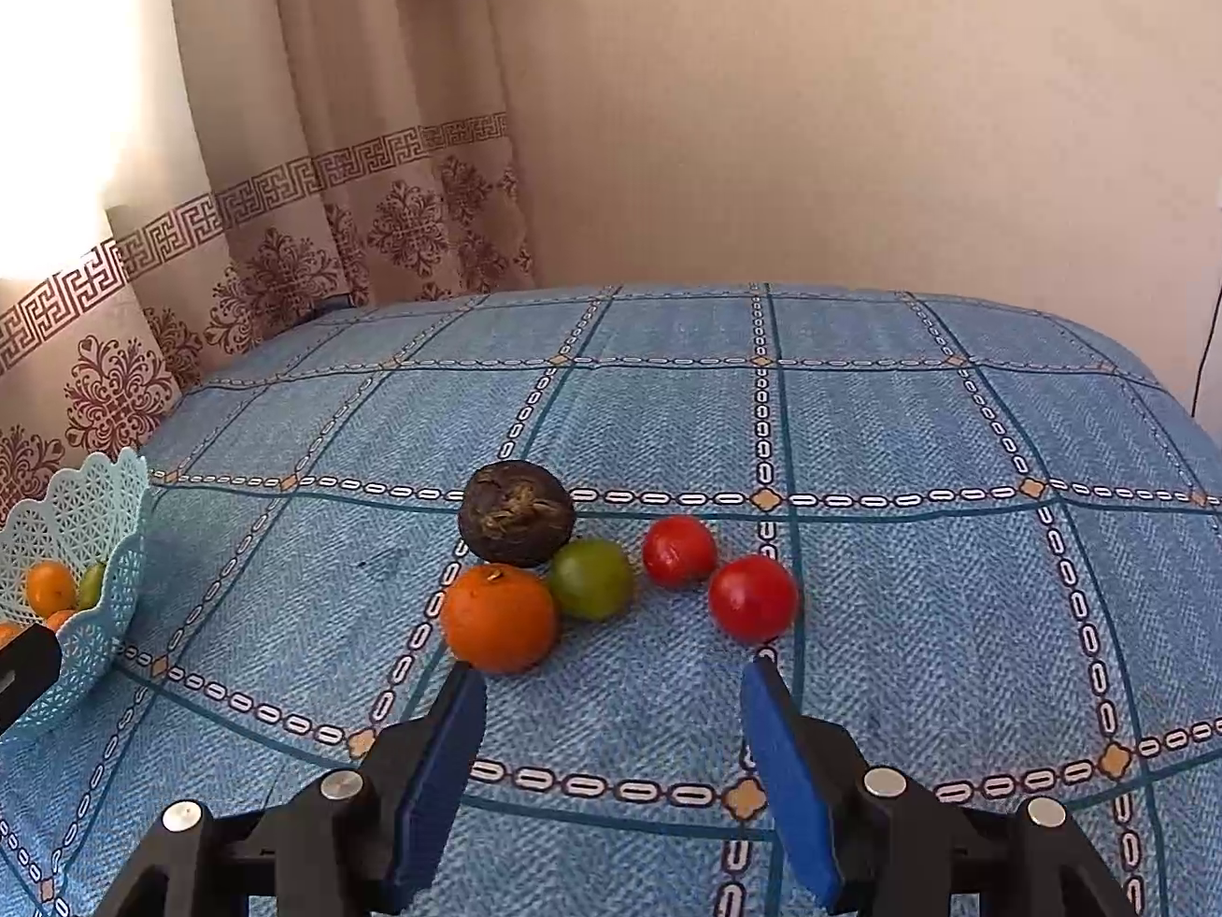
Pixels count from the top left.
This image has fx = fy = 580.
### Give me the width of the red tomato at (x=750, y=597), please. Answer in cm.
About 2.9cm

### Hey, how wide's the green fruit at (x=589, y=580)? Answer in cm.
About 2.9cm

### Quick check: how far is the red tomato at (x=750, y=597) from the blue checked bedspread at (x=1046, y=588)? Answer in cm.
About 12.4cm

